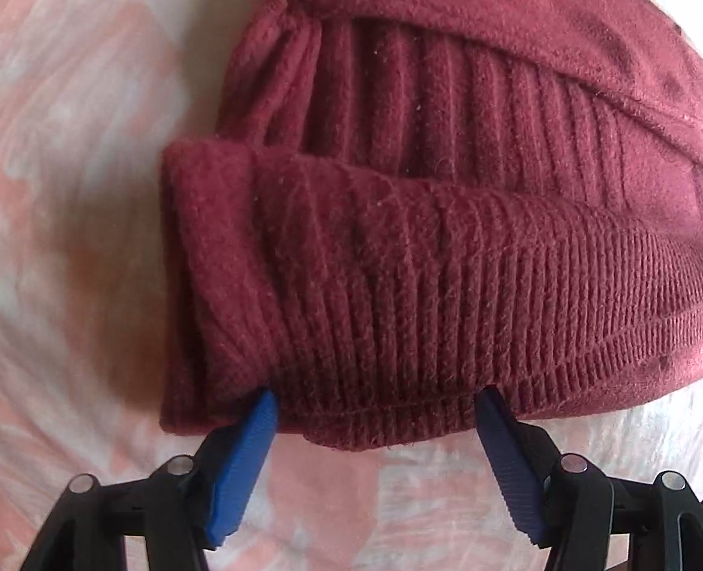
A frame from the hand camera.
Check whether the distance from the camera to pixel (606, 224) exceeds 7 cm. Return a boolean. True
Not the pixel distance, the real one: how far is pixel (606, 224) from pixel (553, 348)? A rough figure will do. 6 cm
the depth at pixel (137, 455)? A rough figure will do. 12 cm
